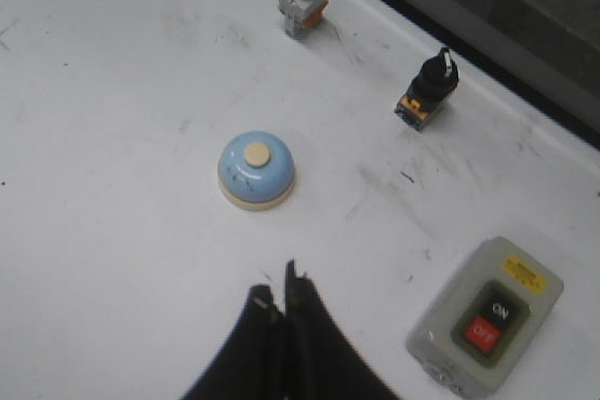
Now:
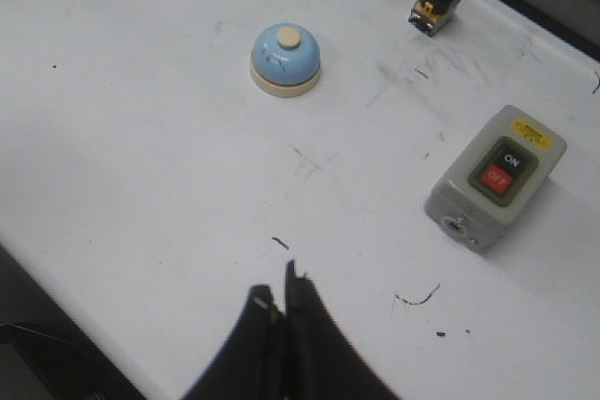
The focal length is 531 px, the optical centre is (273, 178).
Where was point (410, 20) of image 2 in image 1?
[396, 111]
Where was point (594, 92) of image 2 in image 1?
[599, 194]
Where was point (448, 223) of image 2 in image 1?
[430, 369]
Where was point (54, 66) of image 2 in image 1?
[2, 183]
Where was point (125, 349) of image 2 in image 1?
out of view
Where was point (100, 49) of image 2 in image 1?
[55, 158]
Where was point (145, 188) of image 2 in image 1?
[100, 330]
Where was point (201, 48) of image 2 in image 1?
[166, 152]
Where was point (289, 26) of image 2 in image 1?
[258, 138]
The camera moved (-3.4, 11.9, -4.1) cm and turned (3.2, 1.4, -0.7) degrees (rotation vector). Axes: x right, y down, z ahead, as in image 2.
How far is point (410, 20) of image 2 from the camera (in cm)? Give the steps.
Match in image 1: (396, 111)
Lens distortion: small
Corrected for the turn = (396, 111) rotated by (-3.2, -1.4, 0.7) degrees = (382, 143)
Parallax in y = 143 − 20 = 123 px
Pixels from centre = 143 − 178 = -35 px
Depth = (focal length × move down − pixels from centre × move ahead) ÷ parallax = (531 × 11.9 − (-35) × (-4.1)) ÷ 123 = (6318.9 − 143.5) ÷ 123 = 6175.4 ÷ 123 = 50.2 cm
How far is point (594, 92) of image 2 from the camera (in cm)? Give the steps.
Match in image 1: (599, 194)
Lens distortion: small
Corrected for the turn = (599, 194) rotated by (-3.2, -1.4, 0.7) degrees = (582, 227)
Parallax in y = 227 − 92 = 135 px
Pixels from centre = 227 − 178 = 49 px
Depth = (focal length × move down − pixels from centre × move ahead) ÷ parallax = (531 × 11.9 − 49 × (-4.1)) ÷ 135 = (6318.9 − (-200.9)) ÷ 135 = 6519.8 ÷ 135 = 48.3 cm
